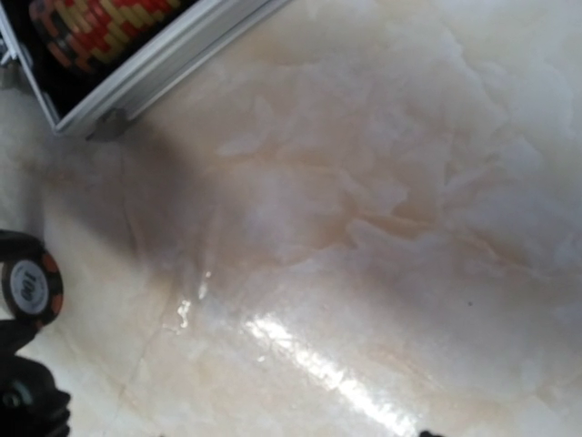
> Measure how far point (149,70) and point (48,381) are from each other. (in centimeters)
10.2 cm
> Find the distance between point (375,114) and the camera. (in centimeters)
15.4 cm
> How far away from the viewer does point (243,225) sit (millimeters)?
171 mm
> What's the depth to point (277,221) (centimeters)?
16.7 cm
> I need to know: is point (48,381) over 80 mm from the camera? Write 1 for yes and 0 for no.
1
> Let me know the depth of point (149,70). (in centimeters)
14.9 cm
